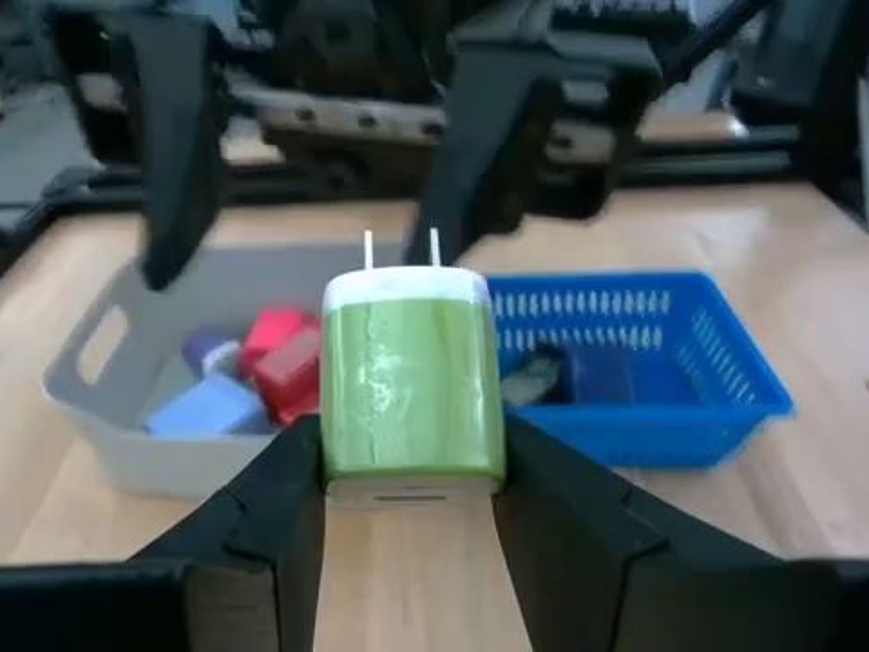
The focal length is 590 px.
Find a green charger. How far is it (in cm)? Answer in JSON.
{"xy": [410, 383], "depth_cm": 9.0}
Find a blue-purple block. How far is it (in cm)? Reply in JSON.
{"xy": [218, 408], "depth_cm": 32.9}
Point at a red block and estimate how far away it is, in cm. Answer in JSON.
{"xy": [277, 325], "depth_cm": 36.9}
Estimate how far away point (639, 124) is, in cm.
16.8
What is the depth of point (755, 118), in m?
0.574
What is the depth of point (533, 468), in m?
0.083
